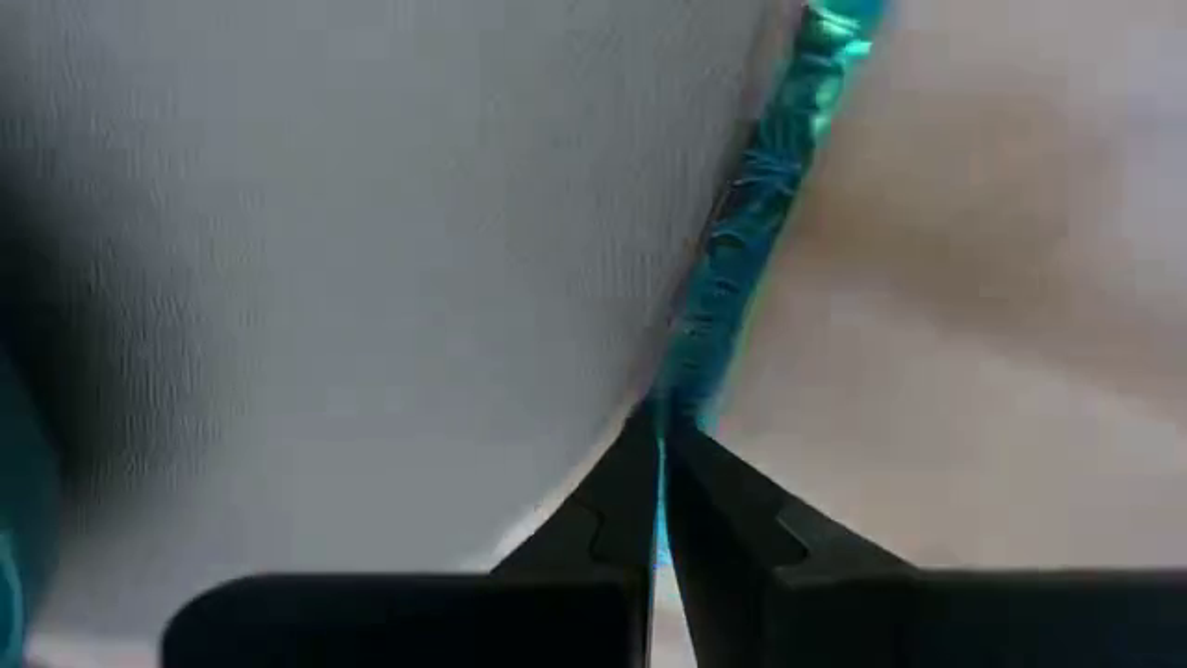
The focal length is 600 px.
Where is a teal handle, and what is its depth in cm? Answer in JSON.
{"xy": [690, 379], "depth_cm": 10.9}
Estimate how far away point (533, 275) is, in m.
0.106
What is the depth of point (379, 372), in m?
0.122
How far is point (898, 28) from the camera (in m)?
0.079
